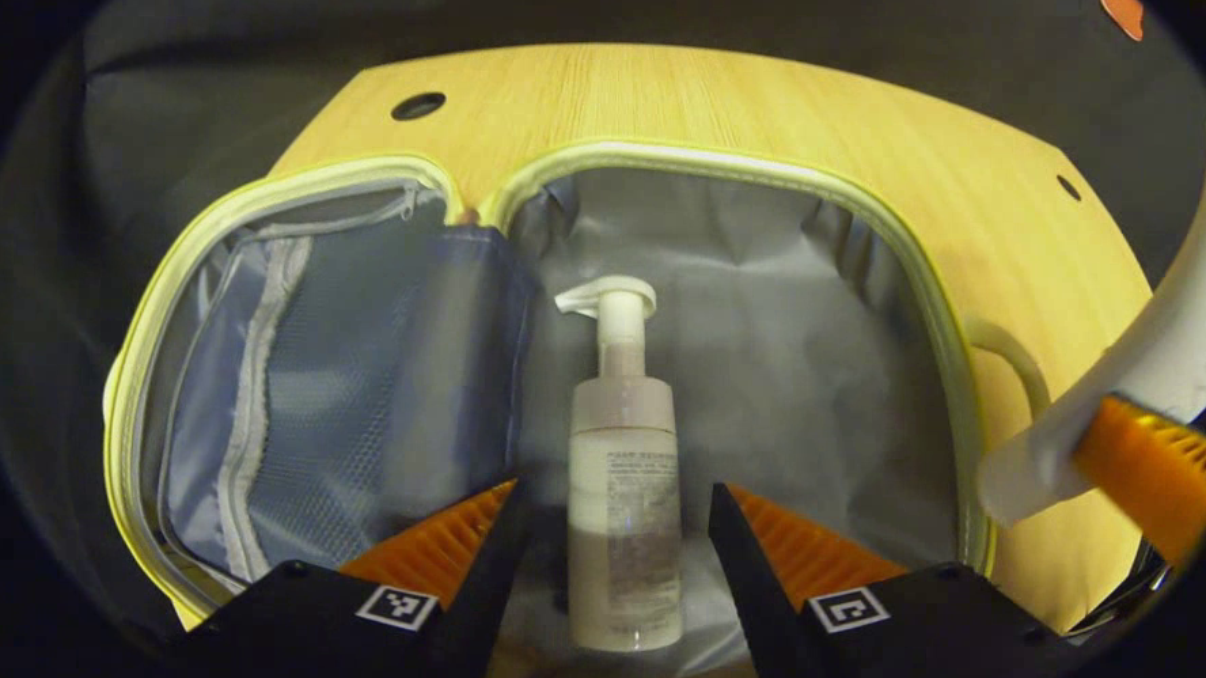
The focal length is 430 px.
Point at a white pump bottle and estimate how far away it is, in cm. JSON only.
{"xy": [624, 500], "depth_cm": 13.5}
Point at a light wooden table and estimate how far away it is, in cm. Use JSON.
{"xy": [785, 113], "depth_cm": 36.1}
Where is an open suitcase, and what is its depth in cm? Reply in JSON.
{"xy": [704, 269], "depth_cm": 25.0}
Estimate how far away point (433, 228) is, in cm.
21.0
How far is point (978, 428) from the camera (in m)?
0.136
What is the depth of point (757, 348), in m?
0.220
